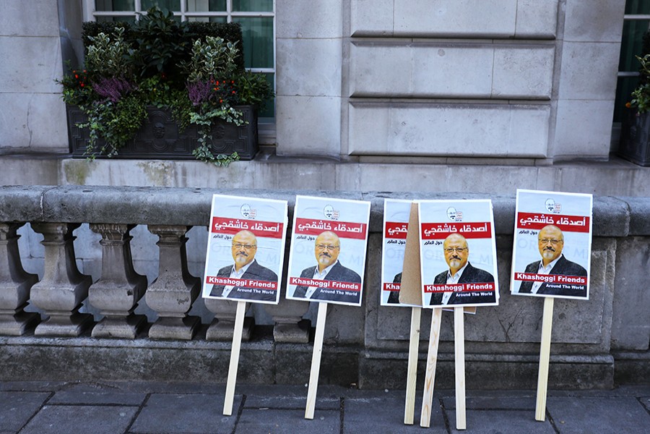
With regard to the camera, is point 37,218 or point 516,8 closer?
point 37,218

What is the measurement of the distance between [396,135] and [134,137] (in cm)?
334

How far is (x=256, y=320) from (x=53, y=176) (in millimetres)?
4216

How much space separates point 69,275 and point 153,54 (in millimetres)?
4594

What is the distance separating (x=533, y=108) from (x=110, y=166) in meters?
5.43

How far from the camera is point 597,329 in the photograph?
130 inches

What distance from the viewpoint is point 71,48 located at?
25.7 ft

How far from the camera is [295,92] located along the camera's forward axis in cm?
757

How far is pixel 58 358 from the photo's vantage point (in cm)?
345

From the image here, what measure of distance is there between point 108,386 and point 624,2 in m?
7.36

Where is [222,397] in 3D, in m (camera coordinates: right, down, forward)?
(-0.59, 1.03, 3.31)

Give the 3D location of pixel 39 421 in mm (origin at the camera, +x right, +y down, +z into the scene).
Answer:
(-1502, 1073, 3037)

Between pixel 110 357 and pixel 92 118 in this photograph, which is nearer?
pixel 110 357

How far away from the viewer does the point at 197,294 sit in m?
3.54

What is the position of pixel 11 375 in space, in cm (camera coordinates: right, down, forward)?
(-188, 95, 346)

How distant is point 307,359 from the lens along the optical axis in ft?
11.2

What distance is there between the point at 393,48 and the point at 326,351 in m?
4.73

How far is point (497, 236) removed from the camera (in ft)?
10.6

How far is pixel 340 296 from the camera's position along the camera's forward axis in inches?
123

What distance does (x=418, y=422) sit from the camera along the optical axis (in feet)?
10.2

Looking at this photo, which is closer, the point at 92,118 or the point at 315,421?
the point at 315,421
